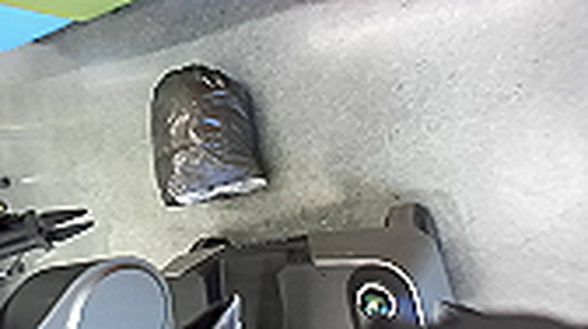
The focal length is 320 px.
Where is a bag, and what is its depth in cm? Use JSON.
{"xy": [204, 134], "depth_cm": 69.6}
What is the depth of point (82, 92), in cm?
125.5
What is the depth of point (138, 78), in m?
1.07
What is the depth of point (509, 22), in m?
0.56
